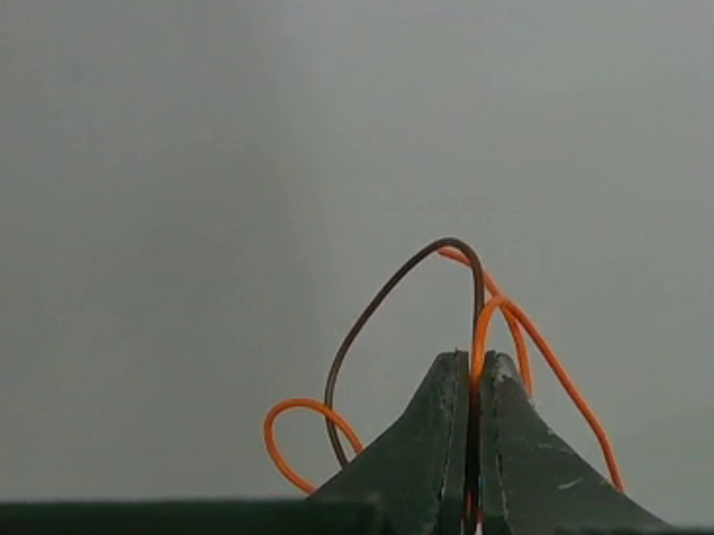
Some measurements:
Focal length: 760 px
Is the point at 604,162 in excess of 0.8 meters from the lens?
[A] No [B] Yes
[A]
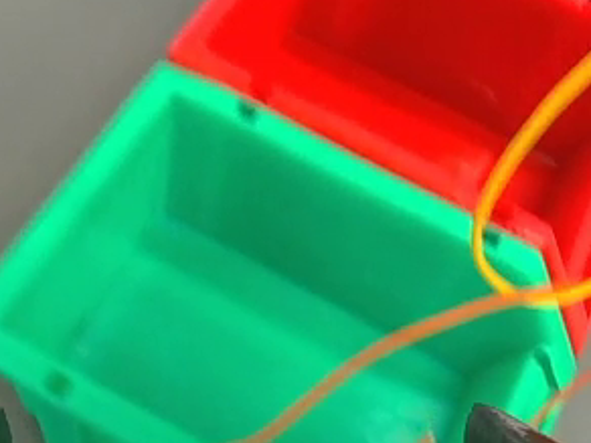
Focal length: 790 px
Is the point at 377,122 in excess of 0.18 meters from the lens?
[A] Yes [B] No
[A]
